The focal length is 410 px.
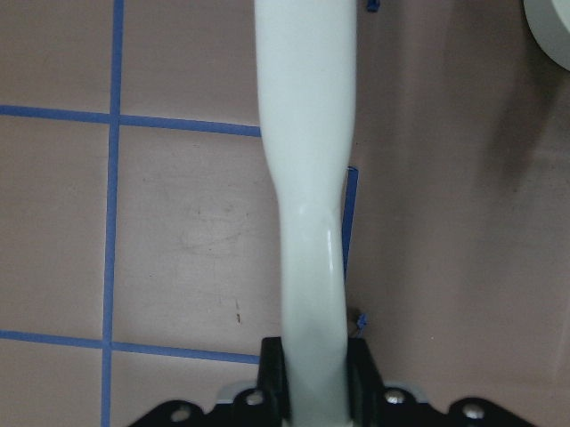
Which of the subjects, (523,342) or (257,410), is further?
(523,342)

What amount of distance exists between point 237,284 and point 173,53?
238 mm

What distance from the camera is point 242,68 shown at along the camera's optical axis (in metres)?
0.40

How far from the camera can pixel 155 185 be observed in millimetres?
418

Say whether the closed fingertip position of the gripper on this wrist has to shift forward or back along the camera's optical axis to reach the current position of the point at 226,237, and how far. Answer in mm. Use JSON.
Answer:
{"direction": "forward", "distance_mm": 264}

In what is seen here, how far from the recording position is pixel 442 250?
421 millimetres

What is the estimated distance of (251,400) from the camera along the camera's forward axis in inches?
4.51

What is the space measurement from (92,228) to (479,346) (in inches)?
16.62

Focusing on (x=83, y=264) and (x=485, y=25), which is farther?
(x=83, y=264)

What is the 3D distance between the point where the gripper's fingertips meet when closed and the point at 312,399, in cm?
1.8

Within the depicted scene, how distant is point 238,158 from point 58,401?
0.34 m

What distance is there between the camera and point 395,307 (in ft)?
1.41

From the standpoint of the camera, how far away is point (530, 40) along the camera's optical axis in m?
0.39

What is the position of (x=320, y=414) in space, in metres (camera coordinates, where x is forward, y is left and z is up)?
(0.144, -0.011, -0.070)

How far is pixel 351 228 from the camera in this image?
1.376ft

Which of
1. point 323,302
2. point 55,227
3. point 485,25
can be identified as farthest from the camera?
point 55,227

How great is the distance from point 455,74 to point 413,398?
362mm

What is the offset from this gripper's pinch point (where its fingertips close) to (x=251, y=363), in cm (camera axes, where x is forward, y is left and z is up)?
(28.3, 5.1, -10.2)

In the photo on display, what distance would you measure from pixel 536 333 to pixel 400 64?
310 millimetres

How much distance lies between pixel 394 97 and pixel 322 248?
0.30m

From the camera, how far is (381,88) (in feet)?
1.31

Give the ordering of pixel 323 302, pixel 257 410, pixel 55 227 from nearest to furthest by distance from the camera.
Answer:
1. pixel 257 410
2. pixel 323 302
3. pixel 55 227

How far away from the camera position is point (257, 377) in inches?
5.11

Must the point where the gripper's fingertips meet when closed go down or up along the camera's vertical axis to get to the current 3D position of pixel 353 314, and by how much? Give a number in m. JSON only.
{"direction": "down", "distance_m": 0.047}

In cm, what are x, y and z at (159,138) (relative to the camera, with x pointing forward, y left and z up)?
(41.1, 12.7, 7.7)

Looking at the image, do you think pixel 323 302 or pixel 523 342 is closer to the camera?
pixel 323 302

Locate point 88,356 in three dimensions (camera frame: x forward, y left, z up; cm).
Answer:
(44.6, 21.5, -15.3)
